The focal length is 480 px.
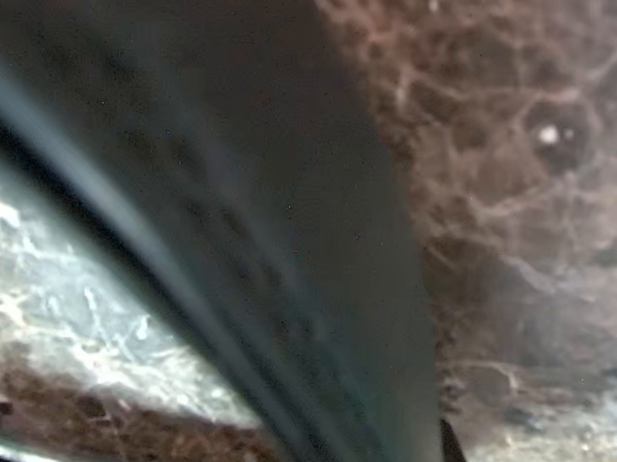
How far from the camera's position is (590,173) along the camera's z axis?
59mm

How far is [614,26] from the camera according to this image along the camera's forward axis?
0.048 metres

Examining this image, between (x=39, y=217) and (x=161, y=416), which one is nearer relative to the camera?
(x=39, y=217)

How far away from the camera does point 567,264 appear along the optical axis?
2.69 inches

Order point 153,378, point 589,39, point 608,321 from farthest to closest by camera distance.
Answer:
point 153,378 > point 608,321 > point 589,39

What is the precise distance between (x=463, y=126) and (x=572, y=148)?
0.015 meters

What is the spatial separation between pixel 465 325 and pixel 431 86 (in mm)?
40

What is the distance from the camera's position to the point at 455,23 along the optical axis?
0.052 meters

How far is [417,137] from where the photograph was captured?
0.202ft

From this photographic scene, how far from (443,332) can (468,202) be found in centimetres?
2.6

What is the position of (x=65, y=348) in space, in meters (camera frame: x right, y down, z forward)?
(-0.045, 0.020, 0.105)

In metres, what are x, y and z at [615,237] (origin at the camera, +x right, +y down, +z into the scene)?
(0.044, 0.001, 0.064)

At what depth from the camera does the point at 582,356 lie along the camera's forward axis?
0.259 feet

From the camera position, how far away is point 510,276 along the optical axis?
0.236ft

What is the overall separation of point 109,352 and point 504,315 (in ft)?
0.243

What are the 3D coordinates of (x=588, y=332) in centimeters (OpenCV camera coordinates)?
(4.6, 1.6, 7.5)

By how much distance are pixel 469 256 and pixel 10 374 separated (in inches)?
3.85

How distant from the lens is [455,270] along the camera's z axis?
0.074 m

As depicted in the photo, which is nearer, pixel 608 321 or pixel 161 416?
pixel 608 321

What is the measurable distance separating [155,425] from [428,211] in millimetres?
79

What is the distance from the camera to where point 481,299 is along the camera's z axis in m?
0.076

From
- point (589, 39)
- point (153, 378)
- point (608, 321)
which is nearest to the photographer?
point (589, 39)
